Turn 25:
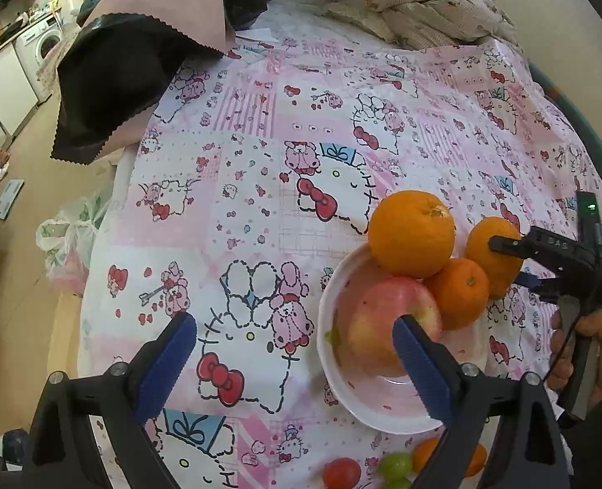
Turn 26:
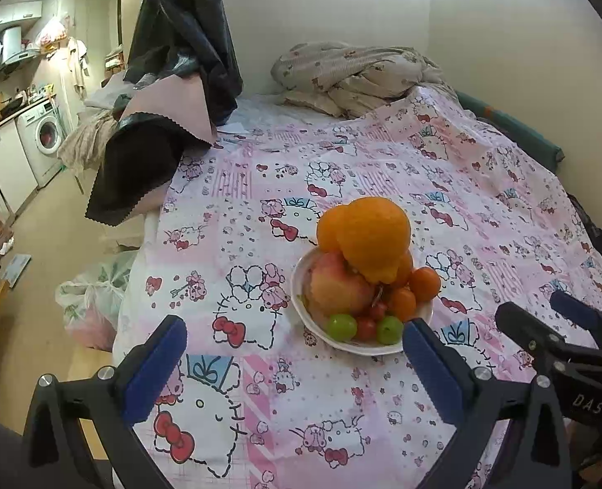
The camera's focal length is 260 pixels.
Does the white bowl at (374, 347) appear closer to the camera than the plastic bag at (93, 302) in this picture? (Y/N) Y
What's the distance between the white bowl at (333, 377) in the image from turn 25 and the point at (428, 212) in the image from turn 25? 6.1 in
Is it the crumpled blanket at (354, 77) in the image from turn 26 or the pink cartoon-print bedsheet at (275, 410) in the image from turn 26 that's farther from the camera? The crumpled blanket
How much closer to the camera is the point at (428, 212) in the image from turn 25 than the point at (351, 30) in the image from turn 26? 39.6 in
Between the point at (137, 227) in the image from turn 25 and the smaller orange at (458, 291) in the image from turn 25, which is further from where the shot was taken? The point at (137, 227) in the image from turn 25
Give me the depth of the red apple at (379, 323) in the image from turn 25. 6.6 in
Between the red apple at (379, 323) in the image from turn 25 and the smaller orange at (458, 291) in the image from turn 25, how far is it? 3.2 in
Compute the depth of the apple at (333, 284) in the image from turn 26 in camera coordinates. 11.0 in
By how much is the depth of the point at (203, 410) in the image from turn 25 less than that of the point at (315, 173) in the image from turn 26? 16.4 in
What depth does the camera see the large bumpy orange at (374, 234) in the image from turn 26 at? 9.8 in
